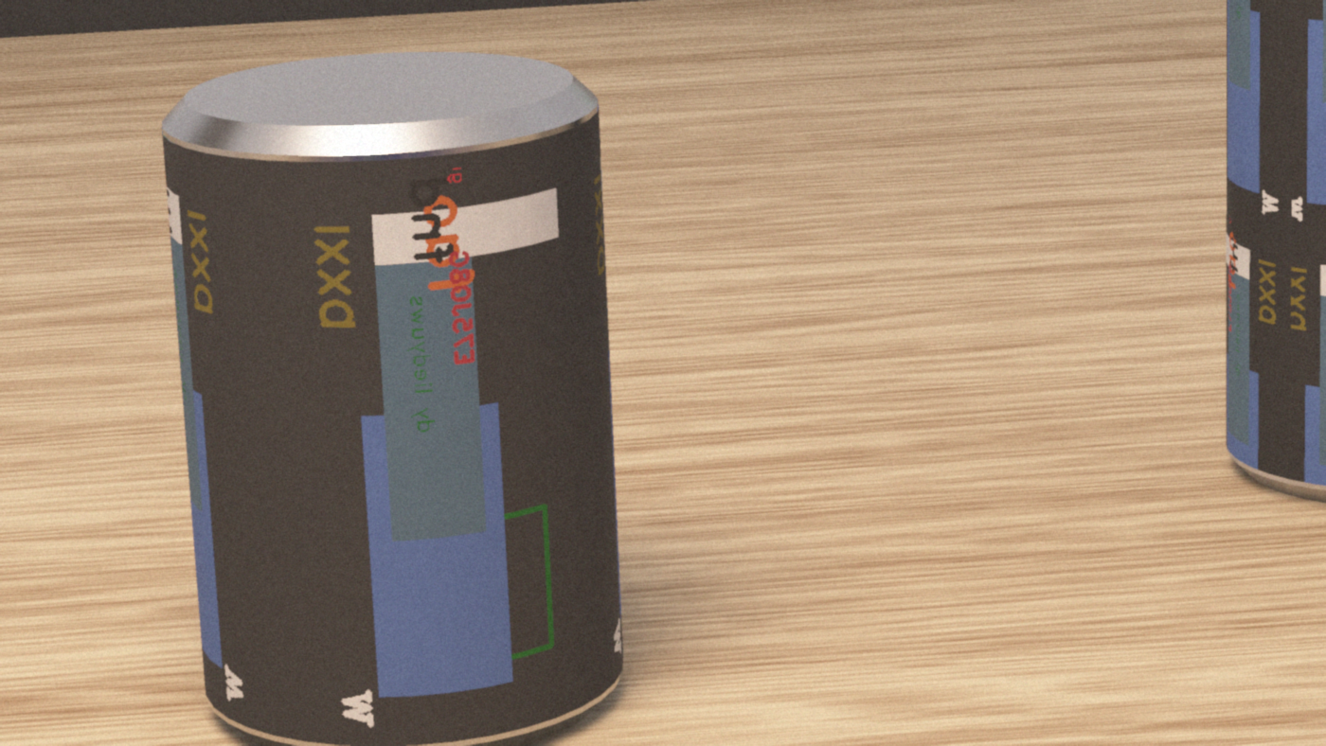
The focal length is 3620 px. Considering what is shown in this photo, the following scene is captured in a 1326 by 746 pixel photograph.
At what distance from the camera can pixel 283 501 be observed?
0.598m

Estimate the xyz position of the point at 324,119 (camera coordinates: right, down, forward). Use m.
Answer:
(-0.055, -0.041, 0.588)

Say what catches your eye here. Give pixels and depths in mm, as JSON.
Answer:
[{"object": "can", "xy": [397, 398], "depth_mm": 590}]

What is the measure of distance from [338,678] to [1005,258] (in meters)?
0.377

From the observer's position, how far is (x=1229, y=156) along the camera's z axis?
0.734 meters

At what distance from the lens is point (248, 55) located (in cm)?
128.1

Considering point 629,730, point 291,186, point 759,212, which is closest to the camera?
point 291,186

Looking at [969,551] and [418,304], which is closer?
[418,304]

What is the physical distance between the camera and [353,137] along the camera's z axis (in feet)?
1.905

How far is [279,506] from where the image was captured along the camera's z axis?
1.966 feet

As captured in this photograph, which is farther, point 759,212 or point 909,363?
point 759,212

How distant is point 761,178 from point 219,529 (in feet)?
1.504

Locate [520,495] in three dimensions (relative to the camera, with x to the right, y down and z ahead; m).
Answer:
(-0.024, 0.020, 0.601)

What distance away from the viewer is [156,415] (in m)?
0.829

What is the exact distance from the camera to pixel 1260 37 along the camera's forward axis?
28.10 inches

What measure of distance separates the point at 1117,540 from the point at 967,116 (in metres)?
0.427

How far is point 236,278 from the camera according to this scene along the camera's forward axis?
0.592 metres

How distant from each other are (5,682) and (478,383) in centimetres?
12.4
